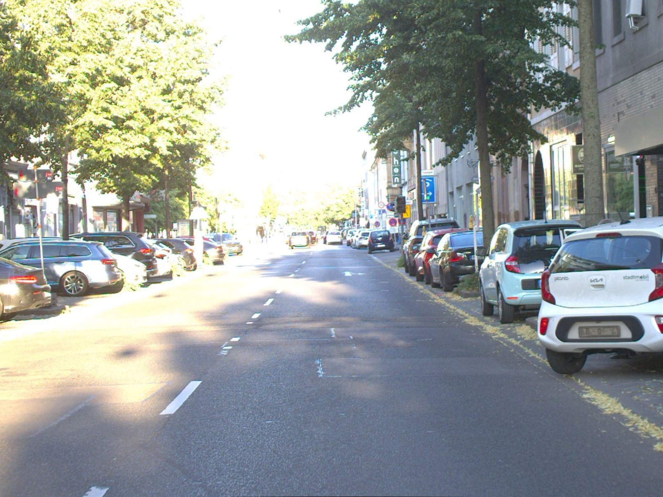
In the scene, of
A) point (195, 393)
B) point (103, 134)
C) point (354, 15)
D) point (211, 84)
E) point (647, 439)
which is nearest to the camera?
point (647, 439)

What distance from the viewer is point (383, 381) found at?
14.4 meters

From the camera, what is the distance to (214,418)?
37.6ft

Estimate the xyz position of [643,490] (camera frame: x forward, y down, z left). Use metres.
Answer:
(8.32, 1.41, -1.83)

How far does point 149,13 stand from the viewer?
166 feet

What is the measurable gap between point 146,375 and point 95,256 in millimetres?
22481

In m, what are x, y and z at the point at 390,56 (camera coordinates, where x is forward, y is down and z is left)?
(28.84, -3.87, -1.21)

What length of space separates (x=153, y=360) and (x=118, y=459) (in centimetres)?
775

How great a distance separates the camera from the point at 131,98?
39878 millimetres

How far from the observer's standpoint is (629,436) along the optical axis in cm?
1049

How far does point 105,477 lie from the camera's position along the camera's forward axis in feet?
28.7

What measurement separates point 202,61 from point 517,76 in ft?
65.2

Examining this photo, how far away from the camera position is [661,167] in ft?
96.7

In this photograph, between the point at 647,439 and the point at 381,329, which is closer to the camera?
the point at 647,439

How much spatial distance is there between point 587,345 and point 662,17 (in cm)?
1710

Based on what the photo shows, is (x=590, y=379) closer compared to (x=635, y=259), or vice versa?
(x=590, y=379)

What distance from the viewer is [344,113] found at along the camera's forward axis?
3008 cm

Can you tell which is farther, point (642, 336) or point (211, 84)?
point (211, 84)

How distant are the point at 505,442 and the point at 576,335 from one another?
148 inches

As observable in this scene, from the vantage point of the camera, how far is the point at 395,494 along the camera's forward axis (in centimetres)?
816

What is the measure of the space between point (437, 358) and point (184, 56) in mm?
33677

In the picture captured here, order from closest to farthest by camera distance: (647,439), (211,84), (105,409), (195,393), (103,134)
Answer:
(647,439)
(105,409)
(195,393)
(103,134)
(211,84)

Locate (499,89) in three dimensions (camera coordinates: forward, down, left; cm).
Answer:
(3082, -343, -365)
